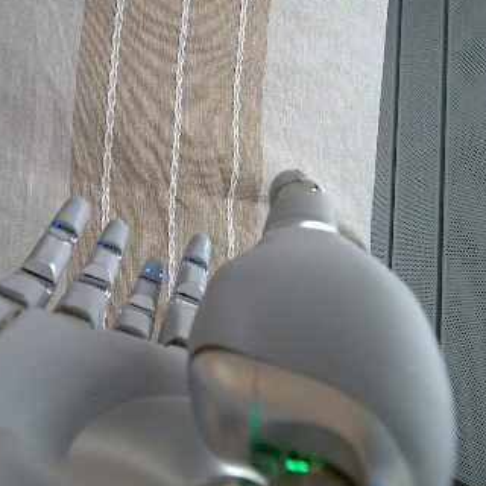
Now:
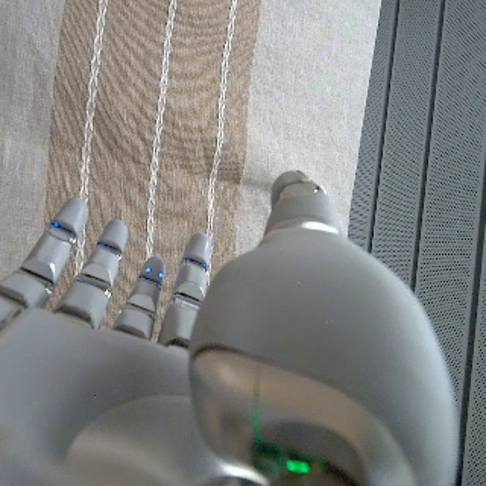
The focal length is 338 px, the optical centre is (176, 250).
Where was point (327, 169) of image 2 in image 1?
[344, 181]
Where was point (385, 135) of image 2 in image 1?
[397, 142]
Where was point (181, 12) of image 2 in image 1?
[191, 40]
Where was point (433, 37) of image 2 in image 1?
[439, 41]
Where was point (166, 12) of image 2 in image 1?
[176, 42]
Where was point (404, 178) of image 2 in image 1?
[421, 183]
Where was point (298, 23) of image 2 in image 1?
[306, 41]
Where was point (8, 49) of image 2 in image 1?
[28, 89]
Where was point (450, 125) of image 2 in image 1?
[464, 127]
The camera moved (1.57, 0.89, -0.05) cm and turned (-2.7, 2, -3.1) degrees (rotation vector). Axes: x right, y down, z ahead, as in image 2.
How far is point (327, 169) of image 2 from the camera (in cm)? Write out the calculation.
Same point in image 1: (344, 181)
Lens distortion: small, but non-square pixels can throw off triangulation
Depth ≈ 66.9 cm
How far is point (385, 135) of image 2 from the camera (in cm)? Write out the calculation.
Same point in image 1: (397, 142)
Lens distortion: small, but non-square pixels can throw off triangulation
Depth ≈ 136.2 cm
